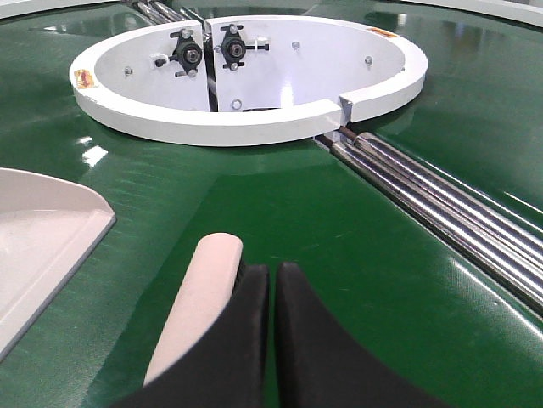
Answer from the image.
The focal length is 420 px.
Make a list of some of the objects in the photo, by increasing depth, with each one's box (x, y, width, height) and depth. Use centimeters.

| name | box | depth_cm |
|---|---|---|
| silver metal rod | [330, 143, 213, 171] | 38.1 |
| silver metal rod | [354, 133, 189, 137] | 41.9 |
| white tray | [0, 168, 115, 192] | 43.4 |
| white round frame | [70, 15, 358, 131] | 103.6 |

